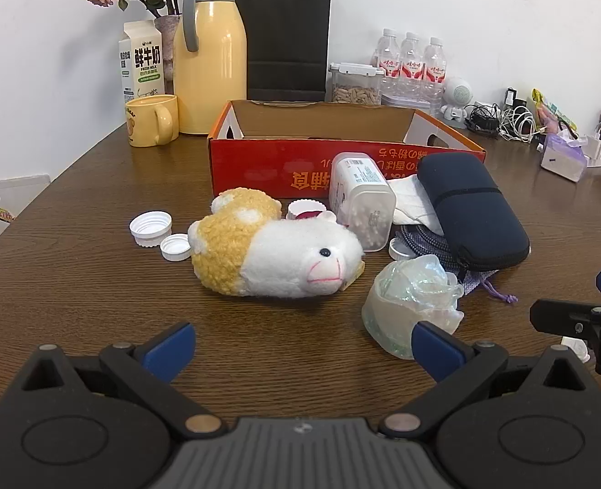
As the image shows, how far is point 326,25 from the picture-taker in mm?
611

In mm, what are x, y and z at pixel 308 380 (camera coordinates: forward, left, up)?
(195, -5, -82)

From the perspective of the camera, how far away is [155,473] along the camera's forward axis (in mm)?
44

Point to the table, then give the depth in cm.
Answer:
(79,218), 33.8 cm

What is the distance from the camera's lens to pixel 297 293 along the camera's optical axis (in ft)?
0.716

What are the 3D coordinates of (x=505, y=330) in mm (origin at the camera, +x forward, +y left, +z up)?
(226, -161, -68)

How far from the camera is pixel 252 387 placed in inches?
7.42

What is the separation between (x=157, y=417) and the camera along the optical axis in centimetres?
6.3

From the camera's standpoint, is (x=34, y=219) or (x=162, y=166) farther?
(x=162, y=166)

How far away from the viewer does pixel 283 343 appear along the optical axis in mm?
218

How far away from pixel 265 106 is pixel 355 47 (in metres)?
0.391

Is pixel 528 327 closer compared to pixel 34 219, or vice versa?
pixel 528 327

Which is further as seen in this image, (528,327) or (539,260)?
(539,260)

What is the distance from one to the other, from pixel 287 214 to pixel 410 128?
36.7cm

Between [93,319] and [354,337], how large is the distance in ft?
0.637

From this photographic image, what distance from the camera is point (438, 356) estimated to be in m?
0.110

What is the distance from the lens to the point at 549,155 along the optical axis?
0.570 meters

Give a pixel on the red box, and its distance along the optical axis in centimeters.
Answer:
(260, 163), 35.3 centimeters

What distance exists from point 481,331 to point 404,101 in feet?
2.035
